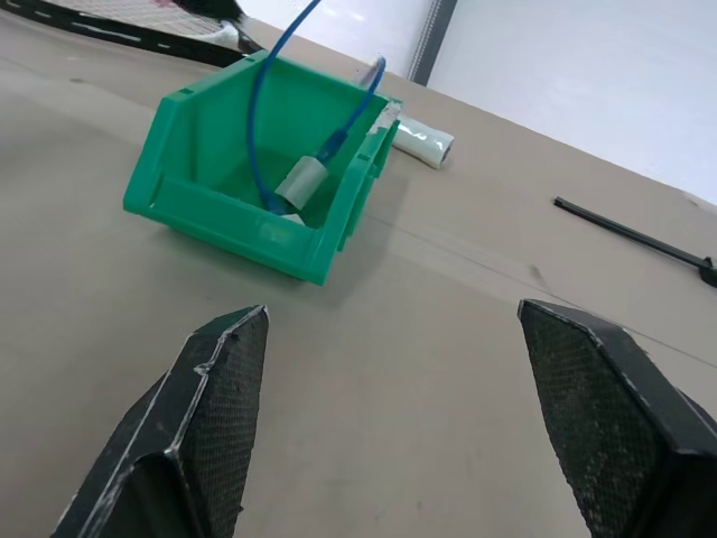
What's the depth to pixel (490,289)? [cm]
Along the camera's viewing axis, pixel (490,289) is 31.6 centimeters out.
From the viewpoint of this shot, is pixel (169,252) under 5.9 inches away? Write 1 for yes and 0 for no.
0
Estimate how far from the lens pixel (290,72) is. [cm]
The depth of pixel (290,72) is 32.3 centimeters.
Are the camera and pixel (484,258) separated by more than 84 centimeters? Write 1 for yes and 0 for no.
0
